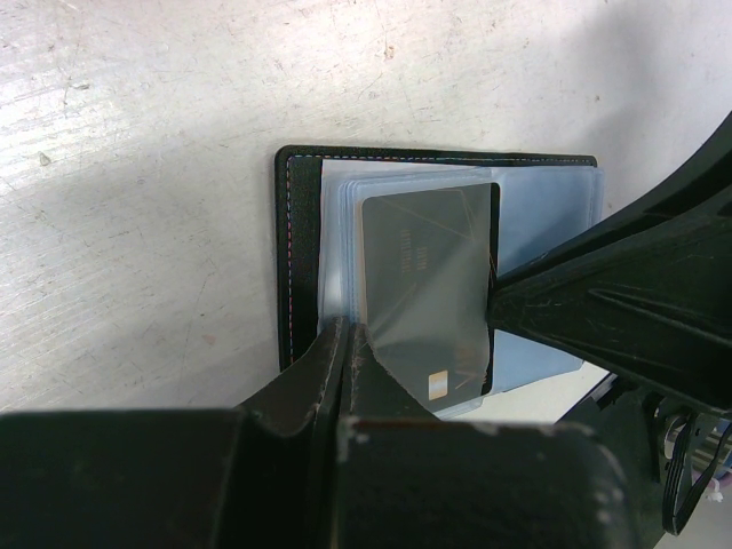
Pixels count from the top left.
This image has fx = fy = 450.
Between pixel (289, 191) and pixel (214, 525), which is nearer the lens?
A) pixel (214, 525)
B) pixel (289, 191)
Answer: A) pixel (214, 525)
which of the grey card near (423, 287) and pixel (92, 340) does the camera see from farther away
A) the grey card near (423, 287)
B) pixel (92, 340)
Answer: A) the grey card near (423, 287)
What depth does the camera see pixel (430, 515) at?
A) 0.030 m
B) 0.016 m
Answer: A) 0.030 m
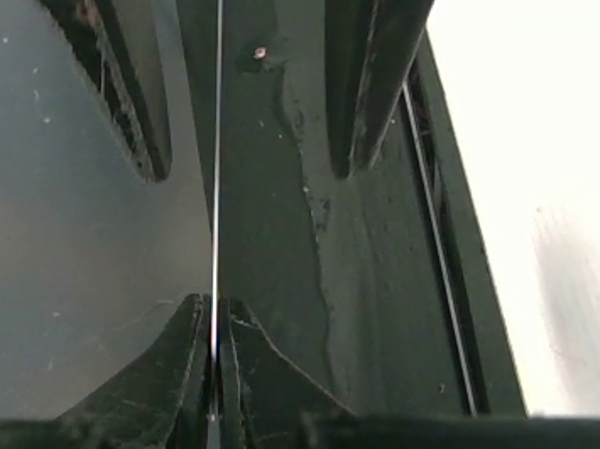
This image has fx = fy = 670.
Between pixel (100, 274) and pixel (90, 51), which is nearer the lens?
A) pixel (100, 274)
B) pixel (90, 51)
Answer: B) pixel (90, 51)
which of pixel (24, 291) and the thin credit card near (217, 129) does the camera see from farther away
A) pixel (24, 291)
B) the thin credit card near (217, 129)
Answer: A) pixel (24, 291)
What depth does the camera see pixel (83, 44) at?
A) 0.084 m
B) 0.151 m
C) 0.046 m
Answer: A) 0.084 m
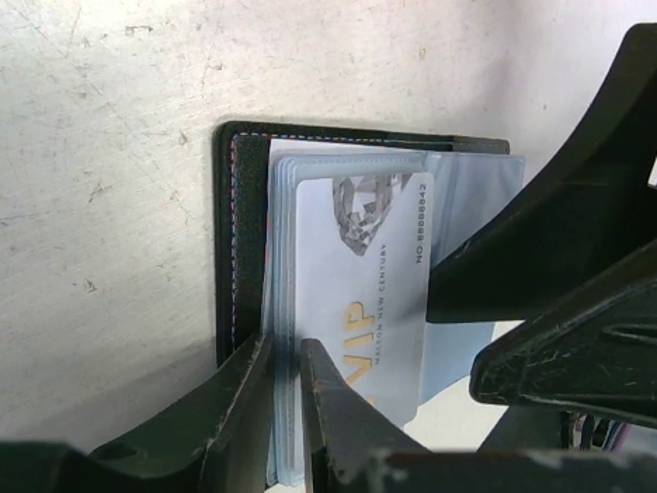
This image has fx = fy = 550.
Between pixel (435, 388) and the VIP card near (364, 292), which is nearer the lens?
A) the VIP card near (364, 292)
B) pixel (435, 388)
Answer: A) the VIP card near (364, 292)
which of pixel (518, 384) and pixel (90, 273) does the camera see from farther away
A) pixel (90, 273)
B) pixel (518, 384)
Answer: B) pixel (518, 384)
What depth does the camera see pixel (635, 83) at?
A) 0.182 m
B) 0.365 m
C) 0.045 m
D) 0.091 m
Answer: A) 0.182 m
